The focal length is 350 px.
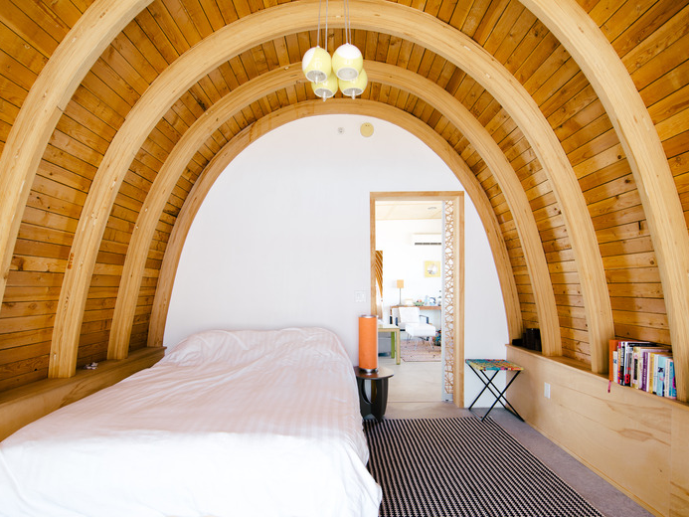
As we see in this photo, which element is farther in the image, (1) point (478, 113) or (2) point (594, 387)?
(1) point (478, 113)

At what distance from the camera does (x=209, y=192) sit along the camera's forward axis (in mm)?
3838

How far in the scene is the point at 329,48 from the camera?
286 cm

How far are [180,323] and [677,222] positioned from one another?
415 centimetres

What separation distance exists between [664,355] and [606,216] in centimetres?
95

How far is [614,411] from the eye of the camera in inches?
95.8

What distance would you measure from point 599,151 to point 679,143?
517mm

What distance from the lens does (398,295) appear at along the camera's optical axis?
29.4 ft

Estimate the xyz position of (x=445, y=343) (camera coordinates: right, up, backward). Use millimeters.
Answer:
(1200, -1004, -4154)

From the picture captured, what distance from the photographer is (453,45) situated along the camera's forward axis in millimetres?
2416

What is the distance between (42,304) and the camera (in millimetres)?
2398

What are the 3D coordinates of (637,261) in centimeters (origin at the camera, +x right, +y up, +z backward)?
(194, -2, -233)

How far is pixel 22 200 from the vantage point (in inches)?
75.0

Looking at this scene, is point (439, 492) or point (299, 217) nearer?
point (439, 492)

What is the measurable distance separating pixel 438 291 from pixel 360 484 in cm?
771

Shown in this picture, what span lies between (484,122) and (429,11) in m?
1.15

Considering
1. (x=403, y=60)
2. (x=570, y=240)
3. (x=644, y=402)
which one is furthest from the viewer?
(x=403, y=60)

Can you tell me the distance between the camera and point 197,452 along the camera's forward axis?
167 centimetres

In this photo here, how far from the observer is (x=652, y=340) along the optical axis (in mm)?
2360

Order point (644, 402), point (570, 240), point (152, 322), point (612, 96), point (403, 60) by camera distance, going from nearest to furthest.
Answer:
point (612, 96) → point (644, 402) → point (570, 240) → point (403, 60) → point (152, 322)

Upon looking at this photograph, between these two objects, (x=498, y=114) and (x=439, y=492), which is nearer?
(x=439, y=492)

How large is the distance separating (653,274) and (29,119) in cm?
374

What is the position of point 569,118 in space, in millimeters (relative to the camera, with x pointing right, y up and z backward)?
(1535, 955, -2400)
